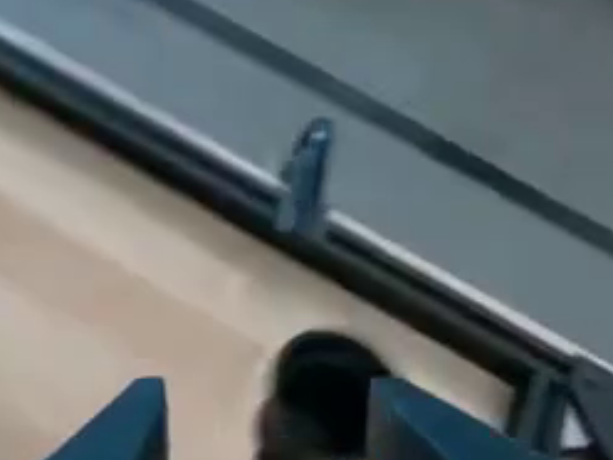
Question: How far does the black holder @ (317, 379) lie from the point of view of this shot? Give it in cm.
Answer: About 18 centimetres.

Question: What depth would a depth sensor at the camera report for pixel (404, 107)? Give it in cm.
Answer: About 185 centimetres.

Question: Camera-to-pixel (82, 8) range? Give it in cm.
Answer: About 170 centimetres.

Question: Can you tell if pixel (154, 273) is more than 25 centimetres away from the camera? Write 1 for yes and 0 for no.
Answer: 1

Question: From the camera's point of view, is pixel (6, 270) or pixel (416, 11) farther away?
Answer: Pixel (416, 11).

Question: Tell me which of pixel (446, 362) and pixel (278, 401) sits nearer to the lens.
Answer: Pixel (278, 401).

